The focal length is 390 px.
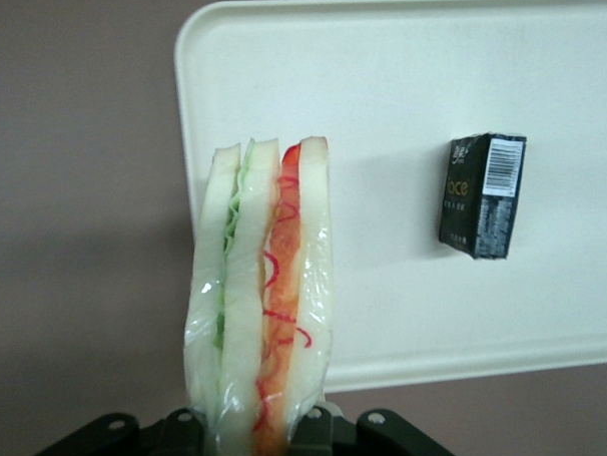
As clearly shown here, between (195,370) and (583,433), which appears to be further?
(583,433)

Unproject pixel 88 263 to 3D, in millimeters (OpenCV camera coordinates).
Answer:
(-151, 25, 276)

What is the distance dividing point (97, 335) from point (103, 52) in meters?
0.195

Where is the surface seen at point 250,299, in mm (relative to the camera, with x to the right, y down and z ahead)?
(-16, 22, 119)

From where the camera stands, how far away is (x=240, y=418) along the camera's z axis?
108 millimetres

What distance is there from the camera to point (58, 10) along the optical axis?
0.252 meters

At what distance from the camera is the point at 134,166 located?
0.268m

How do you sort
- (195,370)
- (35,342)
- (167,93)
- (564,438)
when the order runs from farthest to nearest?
1. (564,438)
2. (35,342)
3. (167,93)
4. (195,370)

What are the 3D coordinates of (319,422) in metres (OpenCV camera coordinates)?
(0.004, 0.055, 0.110)

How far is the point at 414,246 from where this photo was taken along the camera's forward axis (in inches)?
11.21

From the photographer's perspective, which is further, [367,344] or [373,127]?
[367,344]

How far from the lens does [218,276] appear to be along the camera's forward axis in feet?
0.417

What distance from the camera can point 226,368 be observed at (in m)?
0.113

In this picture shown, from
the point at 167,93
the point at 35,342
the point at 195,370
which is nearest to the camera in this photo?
the point at 195,370

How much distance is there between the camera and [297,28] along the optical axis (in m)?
0.259

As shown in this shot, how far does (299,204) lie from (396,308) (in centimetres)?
18.8

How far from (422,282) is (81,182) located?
252 mm

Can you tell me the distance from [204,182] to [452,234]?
17.3cm

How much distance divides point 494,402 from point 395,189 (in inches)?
7.61

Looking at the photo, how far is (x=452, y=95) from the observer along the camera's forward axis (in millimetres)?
271

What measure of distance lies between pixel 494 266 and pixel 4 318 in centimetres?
36.0

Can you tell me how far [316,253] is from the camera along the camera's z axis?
4.92 inches

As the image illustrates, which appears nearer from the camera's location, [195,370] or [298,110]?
[195,370]
